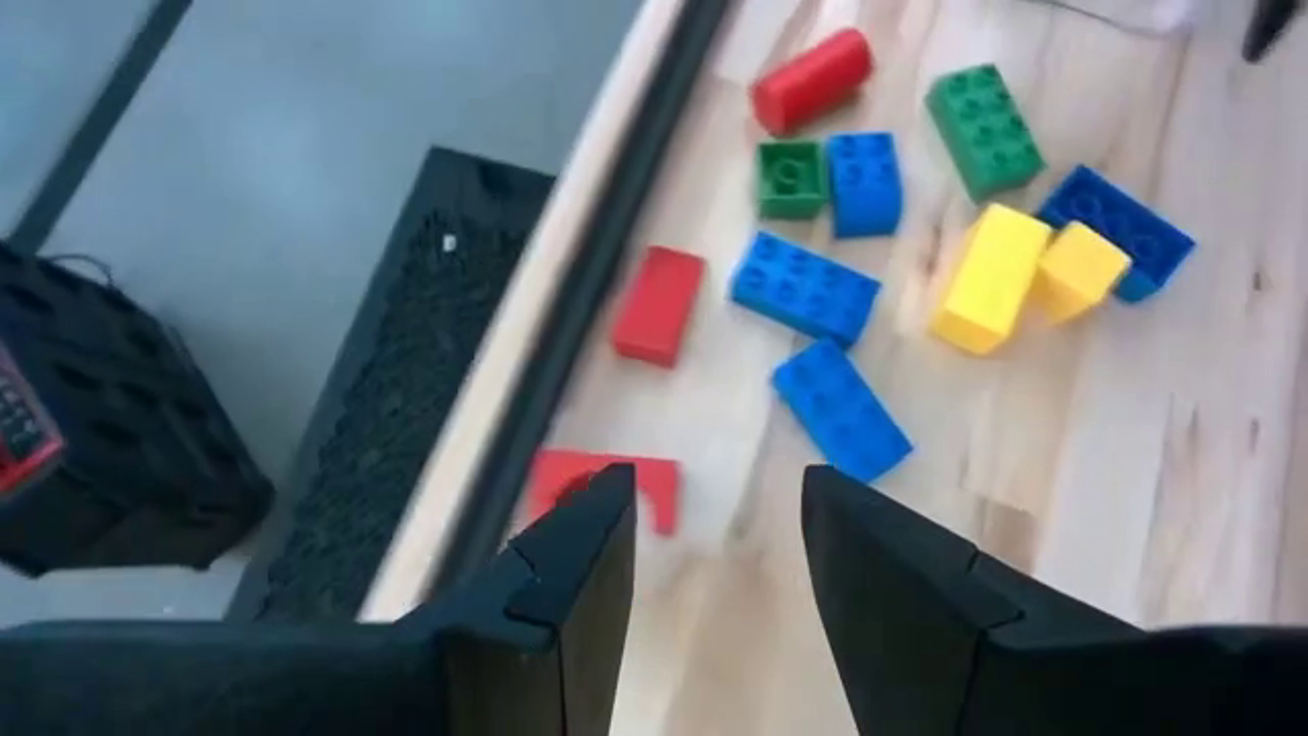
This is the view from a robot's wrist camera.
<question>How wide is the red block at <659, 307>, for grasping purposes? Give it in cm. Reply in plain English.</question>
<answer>Around 3.3 centimeters, I'd say.</answer>
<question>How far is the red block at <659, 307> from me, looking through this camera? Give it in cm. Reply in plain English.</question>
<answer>That's 31.1 centimeters.</answer>
